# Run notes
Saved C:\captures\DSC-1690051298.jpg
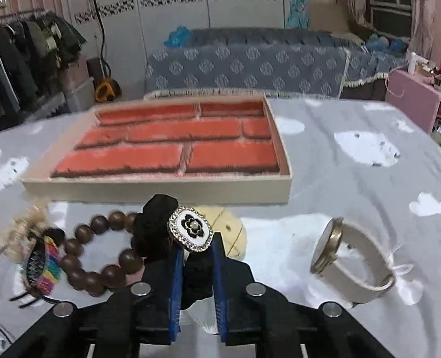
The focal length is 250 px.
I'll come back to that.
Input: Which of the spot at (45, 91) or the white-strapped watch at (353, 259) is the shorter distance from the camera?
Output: Pretty sure it's the white-strapped watch at (353, 259).
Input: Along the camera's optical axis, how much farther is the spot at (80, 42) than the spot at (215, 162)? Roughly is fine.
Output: That's about 1706 mm.
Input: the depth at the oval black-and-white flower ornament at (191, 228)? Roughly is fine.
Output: The camera is 107 mm from the oval black-and-white flower ornament at (191, 228).
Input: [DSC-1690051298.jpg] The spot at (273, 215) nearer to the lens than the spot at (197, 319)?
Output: no
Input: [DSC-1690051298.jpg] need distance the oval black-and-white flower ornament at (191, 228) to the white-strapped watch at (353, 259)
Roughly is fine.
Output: ~164 mm
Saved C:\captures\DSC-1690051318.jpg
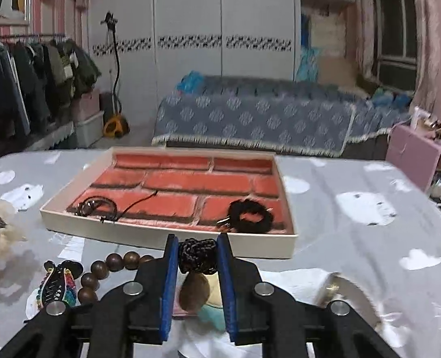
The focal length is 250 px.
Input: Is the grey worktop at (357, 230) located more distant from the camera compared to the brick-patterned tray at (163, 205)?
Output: no
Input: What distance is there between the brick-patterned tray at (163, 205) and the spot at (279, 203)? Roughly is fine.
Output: Close to 173 mm.
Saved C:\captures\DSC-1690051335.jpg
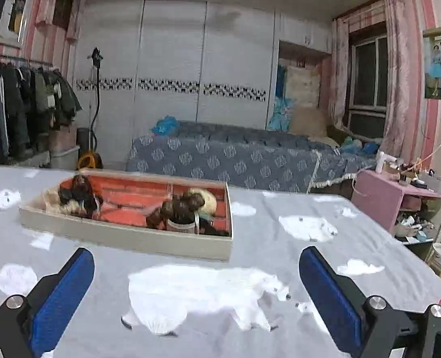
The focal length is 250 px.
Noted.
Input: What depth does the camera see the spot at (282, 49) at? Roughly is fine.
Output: I'd estimate 3513 mm.
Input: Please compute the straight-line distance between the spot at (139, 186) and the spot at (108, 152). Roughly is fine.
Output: It's about 3349 mm.
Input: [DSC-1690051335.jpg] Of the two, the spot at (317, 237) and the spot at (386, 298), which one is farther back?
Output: It would be the spot at (317, 237).
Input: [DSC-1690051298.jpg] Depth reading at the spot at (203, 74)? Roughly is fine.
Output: The spot at (203, 74) sits about 1403 mm away.
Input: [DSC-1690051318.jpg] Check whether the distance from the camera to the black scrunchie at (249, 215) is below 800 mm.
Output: yes
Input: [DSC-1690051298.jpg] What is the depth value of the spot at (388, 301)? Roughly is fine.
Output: 153 mm, roughly.
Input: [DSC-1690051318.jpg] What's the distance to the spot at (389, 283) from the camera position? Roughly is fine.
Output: 220 mm.
